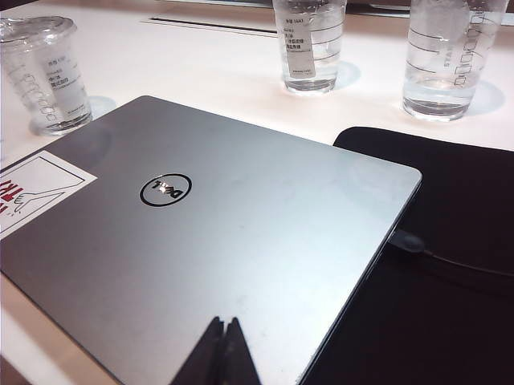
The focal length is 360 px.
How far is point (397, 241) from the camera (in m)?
0.234
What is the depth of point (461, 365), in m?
0.185
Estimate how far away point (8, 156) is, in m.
0.386
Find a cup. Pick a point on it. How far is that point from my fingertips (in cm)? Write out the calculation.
Where the fingertips would meet: at (227, 333), depth: about 9.6 cm
Cup: at (40, 66), depth: about 35.8 cm
Forward = object depth - fingertip depth = 35.8 - 9.6 = 26.2 cm
Right of the fingertips: about -20.7 cm
Down from the fingertips: about -16.0 cm
Total distance = sqrt(forward^2 + right^2 + down^2) = sqrt(26.2^2 + (-20.7)^2 + (-16.0)^2) = 37.0 cm
